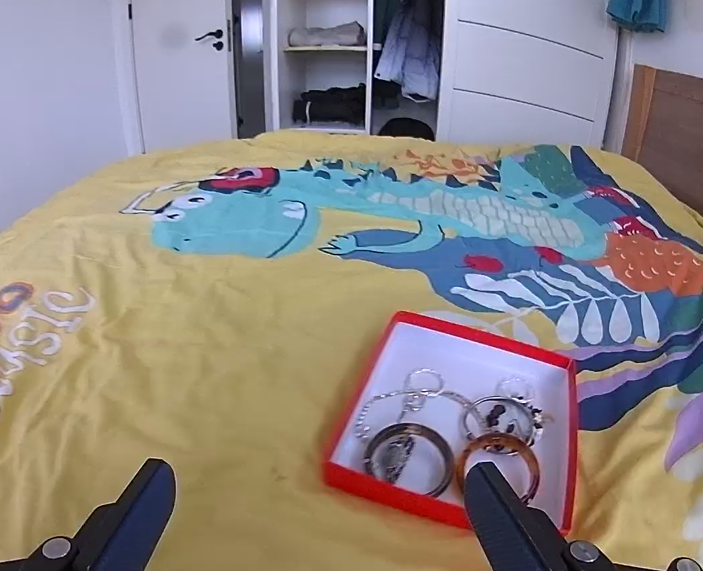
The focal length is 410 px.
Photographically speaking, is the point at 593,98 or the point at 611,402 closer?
the point at 611,402

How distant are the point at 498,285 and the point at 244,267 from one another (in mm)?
363

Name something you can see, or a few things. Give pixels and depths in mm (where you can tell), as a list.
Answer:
- open wardrobe (350,13): 1747 mm
- red jewelry box (570,425): 331 mm
- silver chain (361,430)
- beaded bracelet (503,416)
- dark bangle (406,449)
- white door (177,32): 1750 mm

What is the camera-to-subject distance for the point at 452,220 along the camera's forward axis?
75.2cm

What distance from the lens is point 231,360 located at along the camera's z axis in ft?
1.399

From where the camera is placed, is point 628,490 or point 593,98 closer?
point 628,490

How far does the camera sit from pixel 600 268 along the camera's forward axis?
632mm

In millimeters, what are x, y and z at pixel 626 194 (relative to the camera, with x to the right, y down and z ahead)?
(658, -245, 816)

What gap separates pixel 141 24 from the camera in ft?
6.014

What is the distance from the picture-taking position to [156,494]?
86 mm

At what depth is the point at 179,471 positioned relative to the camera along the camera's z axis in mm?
300

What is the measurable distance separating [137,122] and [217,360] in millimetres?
2429

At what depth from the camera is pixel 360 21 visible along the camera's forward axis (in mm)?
1740

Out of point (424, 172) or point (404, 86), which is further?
point (404, 86)

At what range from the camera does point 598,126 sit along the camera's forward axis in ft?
4.794

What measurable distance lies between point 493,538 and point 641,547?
0.300m

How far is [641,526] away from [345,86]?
1.985 m

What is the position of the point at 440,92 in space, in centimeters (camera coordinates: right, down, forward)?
(36.0, -78.6, 150.2)
